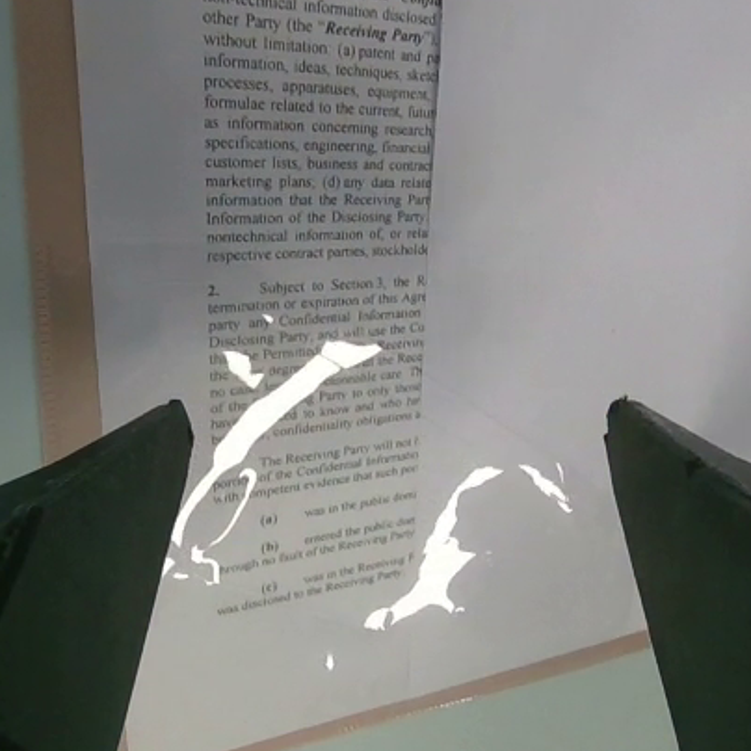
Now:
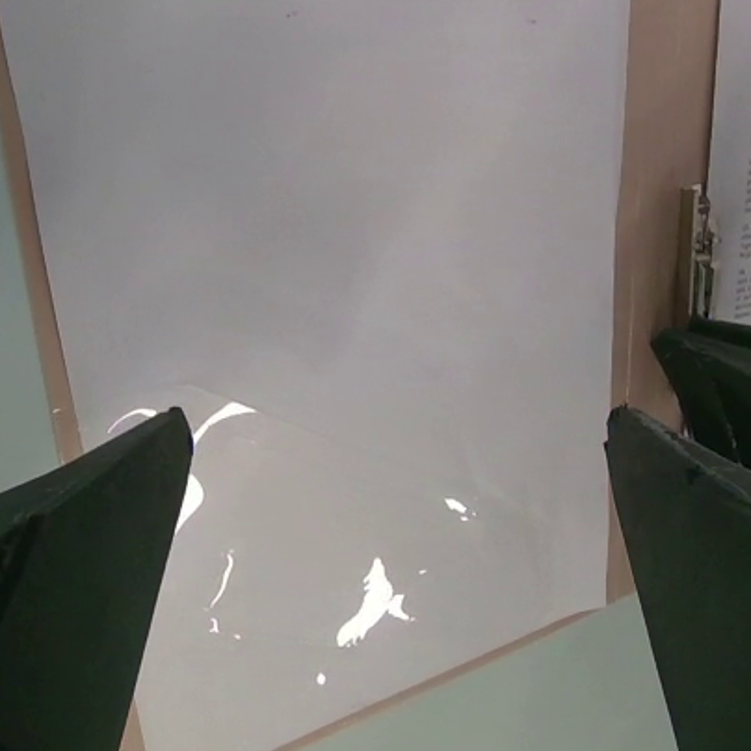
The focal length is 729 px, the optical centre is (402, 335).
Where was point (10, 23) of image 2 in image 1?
out of view
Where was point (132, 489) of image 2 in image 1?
on the gripper
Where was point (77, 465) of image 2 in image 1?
on the gripper
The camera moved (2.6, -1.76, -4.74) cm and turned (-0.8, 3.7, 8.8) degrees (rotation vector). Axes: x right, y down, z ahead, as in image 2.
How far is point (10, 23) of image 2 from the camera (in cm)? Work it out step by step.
Match in image 1: out of view, so can't triangulate
Estimated depth ≈ 17.1 cm
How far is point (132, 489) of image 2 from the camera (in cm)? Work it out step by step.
Match in image 1: it moves with the camera, so can't triangulate
Estimated depth ≈ 11.8 cm
